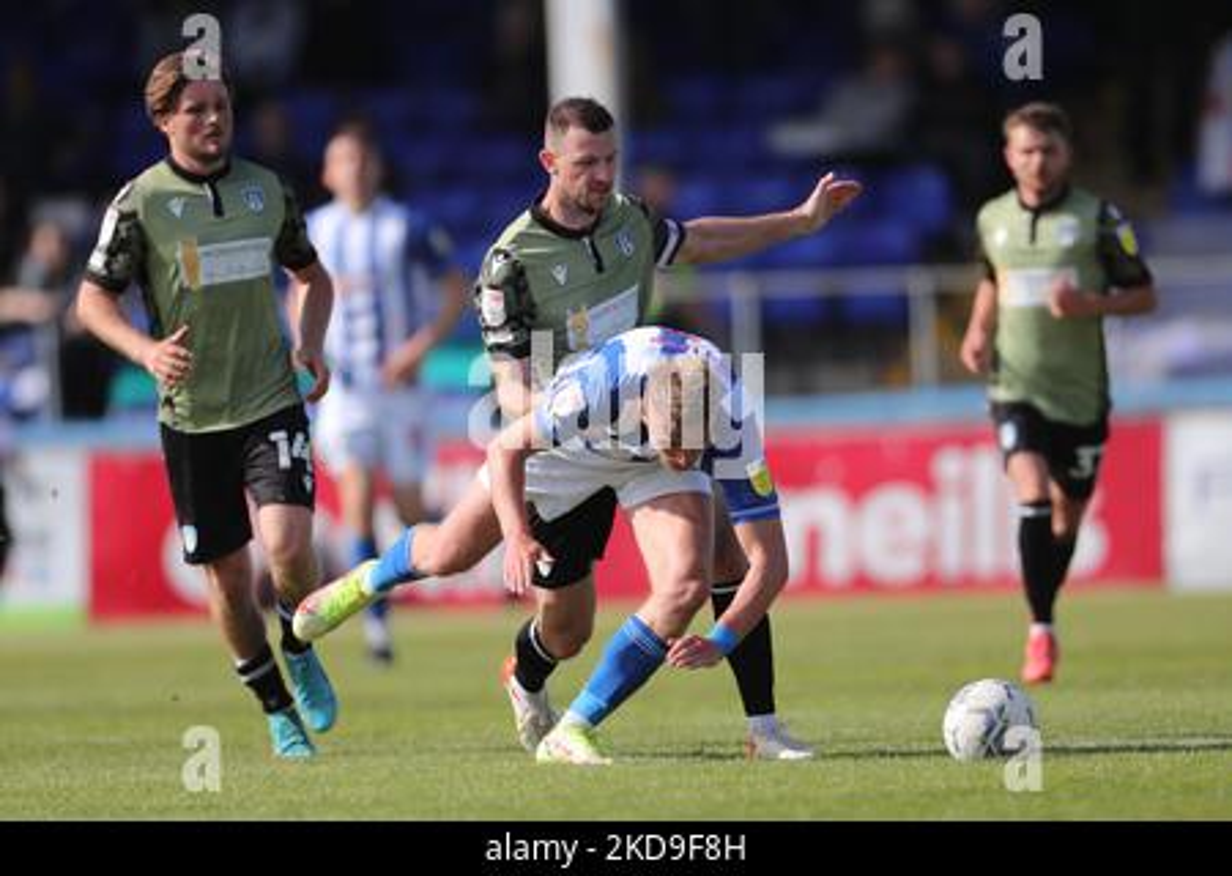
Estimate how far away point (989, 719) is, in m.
18.906
